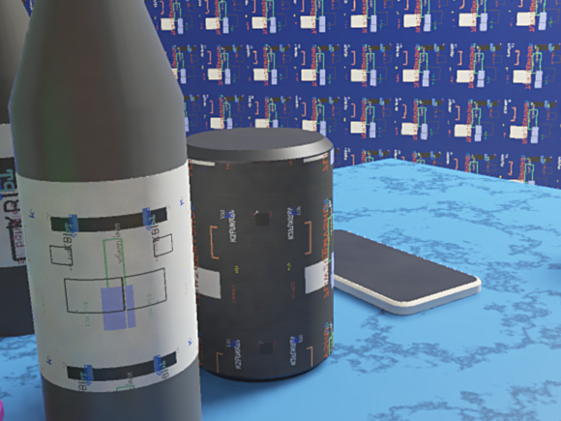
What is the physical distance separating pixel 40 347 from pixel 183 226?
0.07 meters

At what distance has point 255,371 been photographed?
1.127 ft

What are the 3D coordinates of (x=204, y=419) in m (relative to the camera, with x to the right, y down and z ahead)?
(-0.032, 0.089, 0.319)

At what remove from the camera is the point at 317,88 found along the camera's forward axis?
110.46 inches

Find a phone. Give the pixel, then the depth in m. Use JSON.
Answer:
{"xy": [396, 276], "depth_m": 0.461}

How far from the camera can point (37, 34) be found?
244mm

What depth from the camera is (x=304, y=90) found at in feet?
9.27

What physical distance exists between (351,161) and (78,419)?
2602 millimetres

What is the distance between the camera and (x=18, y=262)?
397 mm

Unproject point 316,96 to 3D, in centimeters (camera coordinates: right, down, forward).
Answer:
(13.6, -42.8, 281.4)

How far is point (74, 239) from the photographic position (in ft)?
0.81

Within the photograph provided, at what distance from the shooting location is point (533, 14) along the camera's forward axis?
8.198ft

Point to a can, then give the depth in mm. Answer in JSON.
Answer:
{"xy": [262, 251], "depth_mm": 329}

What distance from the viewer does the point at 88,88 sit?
238mm
